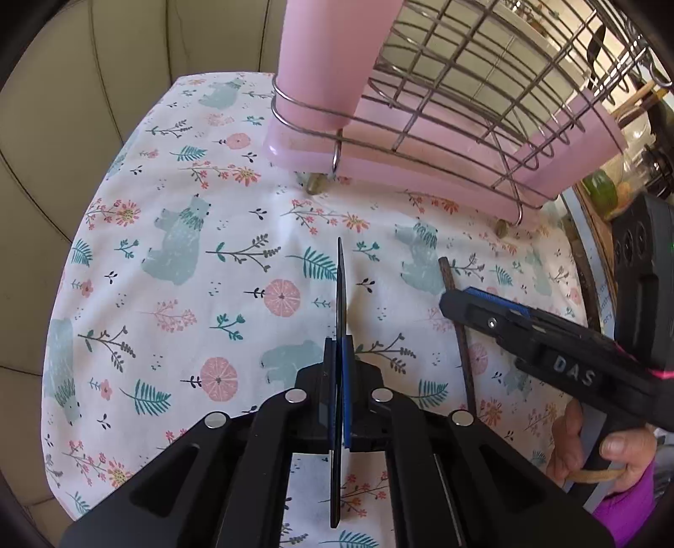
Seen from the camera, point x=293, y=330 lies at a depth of 13.9cm.
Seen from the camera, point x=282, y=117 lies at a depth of 14.3cm.
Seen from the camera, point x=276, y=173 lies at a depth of 17.5cm.
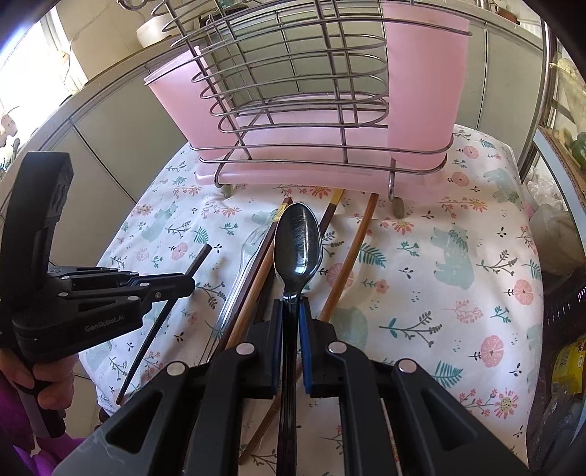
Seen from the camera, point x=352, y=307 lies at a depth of 15.0cm.
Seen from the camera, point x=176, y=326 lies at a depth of 17.3cm.
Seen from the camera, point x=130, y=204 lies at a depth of 65.1cm.
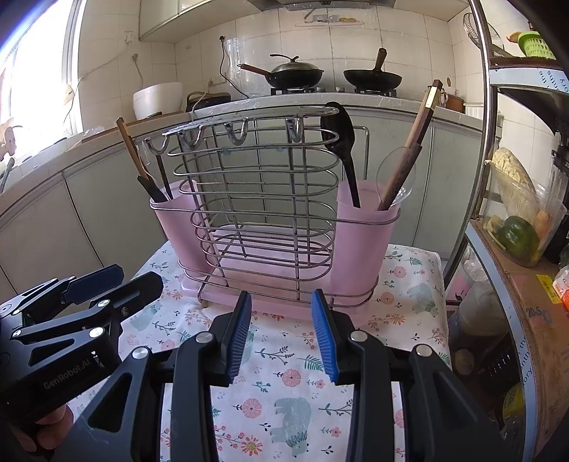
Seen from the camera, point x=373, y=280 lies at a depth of 21.6cm.
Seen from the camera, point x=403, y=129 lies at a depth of 71.0cm.
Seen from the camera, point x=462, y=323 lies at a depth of 43.6cm.
